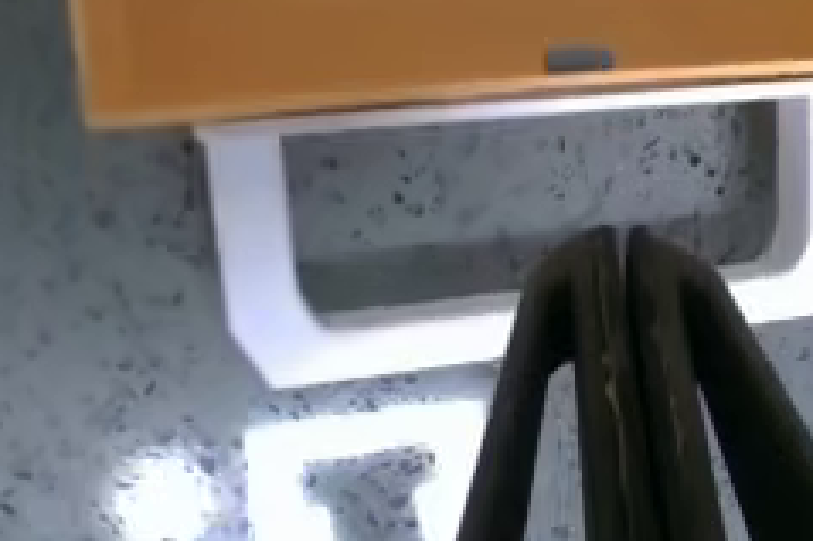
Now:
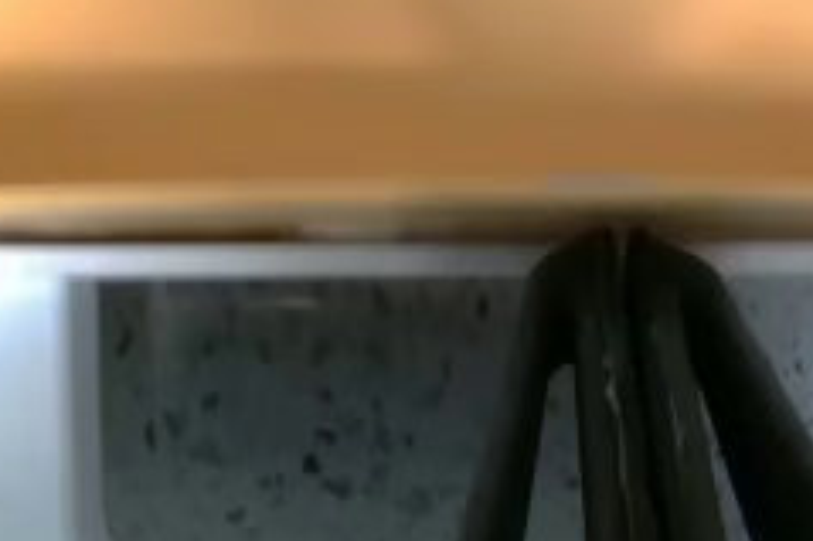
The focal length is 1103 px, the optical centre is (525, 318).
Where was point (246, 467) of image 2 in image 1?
[357, 203]
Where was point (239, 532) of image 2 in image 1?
[357, 244]
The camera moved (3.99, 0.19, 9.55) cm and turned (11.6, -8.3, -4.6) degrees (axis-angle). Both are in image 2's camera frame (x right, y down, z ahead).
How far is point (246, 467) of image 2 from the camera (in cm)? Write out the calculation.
In image 1: (357, 203)
Lens distortion: small
Corrected for the turn = (357, 203) rotated by (-11.6, 8.3, 4.6) degrees = (519, 421)
Parallax in x = 519 - 246 = 273 px
Pixels from centre = 519 - 525 = -6 px
Depth = (focal length * move right - pixels from centre * move ahead) / parallax = (1103 * 3.99 - (-6) * 9.55) / 273 = (4400.97 - (-57.3)) / 273 = 4458.27 / 273 = 16.3 cm
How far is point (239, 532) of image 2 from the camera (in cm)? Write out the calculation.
In image 1: (357, 244)
Lens distortion: small
Corrected for the turn = (357, 244) rotated by (-11.6, 8.3, 4.6) degrees = (515, 461)
Parallax in x = 515 - 239 = 276 px
Pixels from centre = 515 - 525 = -10 px
Depth = (focal length * move right - pixels from centre * move ahead) / parallax = (1103 * 3.99 - (-10) * 9.55) / 276 = (4400.97 - (-95.5)) / 276 = 4496.47 / 276 = 16.3 cm
